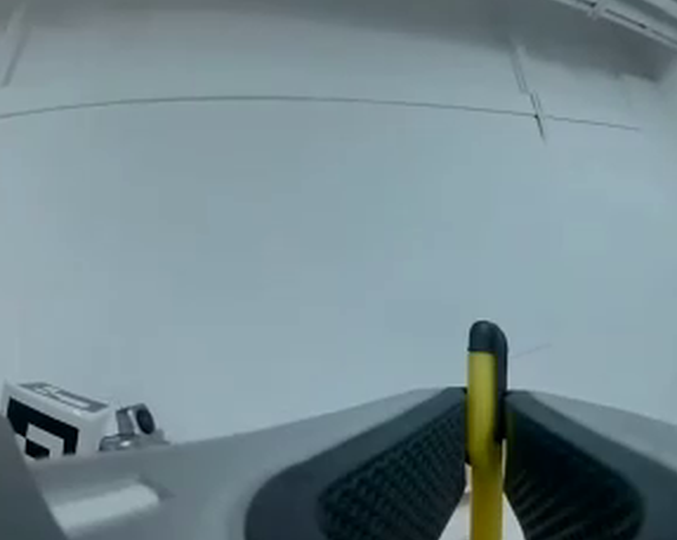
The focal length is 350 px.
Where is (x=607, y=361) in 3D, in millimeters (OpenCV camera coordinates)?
(1064, 437, 1180)

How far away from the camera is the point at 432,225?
1.242m

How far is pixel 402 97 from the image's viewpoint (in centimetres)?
134.1

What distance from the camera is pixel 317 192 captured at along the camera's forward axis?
4.032 feet

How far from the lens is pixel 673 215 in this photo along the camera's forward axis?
4.501 feet

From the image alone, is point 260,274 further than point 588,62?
No

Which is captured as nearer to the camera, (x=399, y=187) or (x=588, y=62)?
(x=399, y=187)

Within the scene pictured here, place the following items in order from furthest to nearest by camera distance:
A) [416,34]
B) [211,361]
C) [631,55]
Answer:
1. [631,55]
2. [416,34]
3. [211,361]

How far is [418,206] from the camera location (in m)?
1.251

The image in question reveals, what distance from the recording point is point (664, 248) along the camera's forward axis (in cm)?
132.2

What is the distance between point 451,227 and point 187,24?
53.10 inches

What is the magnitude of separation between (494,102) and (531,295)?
0.906 m

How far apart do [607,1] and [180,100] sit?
205.2 cm

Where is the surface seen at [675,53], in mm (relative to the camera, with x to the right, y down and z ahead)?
(2189, -1495, 1370)

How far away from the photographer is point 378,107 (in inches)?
51.92

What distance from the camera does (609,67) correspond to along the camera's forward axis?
62.02 inches

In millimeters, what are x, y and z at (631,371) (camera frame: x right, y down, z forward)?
(1204, 509, 1177)

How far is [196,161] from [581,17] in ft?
8.314

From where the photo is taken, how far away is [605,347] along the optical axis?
1193 millimetres

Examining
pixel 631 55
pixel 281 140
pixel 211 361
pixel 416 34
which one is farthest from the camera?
pixel 631 55

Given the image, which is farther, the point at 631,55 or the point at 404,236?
the point at 631,55

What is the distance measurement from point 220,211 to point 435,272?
2.401 ft

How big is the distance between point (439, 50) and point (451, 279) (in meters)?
1.080
